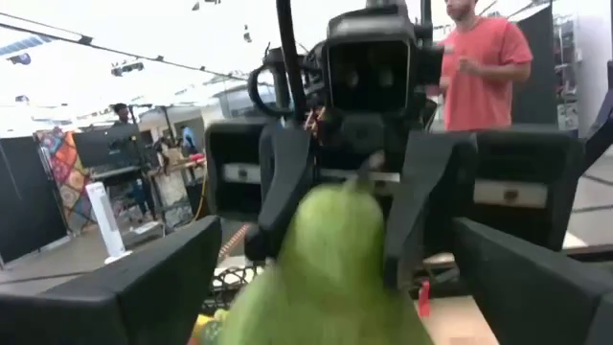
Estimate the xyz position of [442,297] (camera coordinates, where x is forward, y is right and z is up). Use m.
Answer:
(0.461, 0.198, -0.183)

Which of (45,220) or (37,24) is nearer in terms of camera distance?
(37,24)

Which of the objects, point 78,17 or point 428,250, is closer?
point 428,250

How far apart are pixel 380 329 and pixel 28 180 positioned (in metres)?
5.50

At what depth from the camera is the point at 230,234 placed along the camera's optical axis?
3.41 metres

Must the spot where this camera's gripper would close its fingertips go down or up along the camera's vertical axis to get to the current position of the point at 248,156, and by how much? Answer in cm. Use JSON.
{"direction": "up", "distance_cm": 3.0}

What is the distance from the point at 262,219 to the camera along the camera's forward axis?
0.11 meters

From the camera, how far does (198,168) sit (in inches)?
170.67

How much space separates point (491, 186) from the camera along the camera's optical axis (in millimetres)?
146

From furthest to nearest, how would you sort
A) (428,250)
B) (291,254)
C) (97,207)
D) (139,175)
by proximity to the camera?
(139,175) > (97,207) > (428,250) > (291,254)

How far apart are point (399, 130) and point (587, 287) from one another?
118mm

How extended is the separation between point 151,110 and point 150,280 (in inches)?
204.43

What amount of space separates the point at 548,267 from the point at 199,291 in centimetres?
8.9

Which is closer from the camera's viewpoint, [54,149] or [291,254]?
[291,254]

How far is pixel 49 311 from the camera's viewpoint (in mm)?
44

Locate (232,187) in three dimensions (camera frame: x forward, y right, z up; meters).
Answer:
(0.191, -0.047, -0.007)

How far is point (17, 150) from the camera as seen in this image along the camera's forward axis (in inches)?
159.03

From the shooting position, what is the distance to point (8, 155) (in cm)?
395.3

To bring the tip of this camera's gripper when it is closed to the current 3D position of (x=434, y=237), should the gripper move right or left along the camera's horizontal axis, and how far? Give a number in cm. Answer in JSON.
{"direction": "right", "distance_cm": 4.7}

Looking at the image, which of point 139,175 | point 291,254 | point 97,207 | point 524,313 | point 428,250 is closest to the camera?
point 524,313

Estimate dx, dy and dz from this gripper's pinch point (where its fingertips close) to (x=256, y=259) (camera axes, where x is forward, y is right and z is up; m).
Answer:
(-0.007, -0.028, -0.009)

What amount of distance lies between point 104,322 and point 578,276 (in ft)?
0.31

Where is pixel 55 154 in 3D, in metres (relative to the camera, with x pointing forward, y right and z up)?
(4.202, -3.483, 0.281)

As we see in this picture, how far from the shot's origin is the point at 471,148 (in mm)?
133

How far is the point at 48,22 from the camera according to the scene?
9.215 ft

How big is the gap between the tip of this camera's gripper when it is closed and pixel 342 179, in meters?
0.06

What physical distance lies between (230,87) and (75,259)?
3.14 metres
